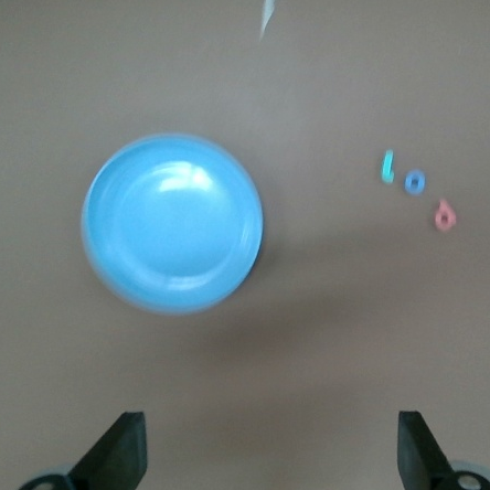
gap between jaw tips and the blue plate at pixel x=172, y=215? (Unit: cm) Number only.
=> 38.3
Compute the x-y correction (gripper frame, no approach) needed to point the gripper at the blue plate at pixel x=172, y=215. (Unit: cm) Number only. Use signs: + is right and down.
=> -14.0, -8.3
